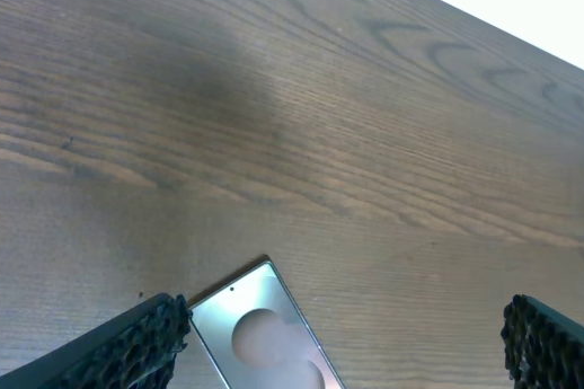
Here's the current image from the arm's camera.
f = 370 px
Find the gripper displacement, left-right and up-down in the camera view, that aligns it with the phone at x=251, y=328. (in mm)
left by 79 millimeters, then down by 169 millimeters
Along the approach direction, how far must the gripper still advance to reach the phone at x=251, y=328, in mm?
151 millimeters
